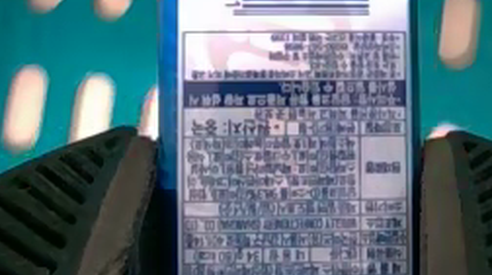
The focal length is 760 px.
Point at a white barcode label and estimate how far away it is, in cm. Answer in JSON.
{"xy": [289, 18], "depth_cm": 11.7}
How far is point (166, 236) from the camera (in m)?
0.115
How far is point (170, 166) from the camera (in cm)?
11.6
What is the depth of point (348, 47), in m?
0.117
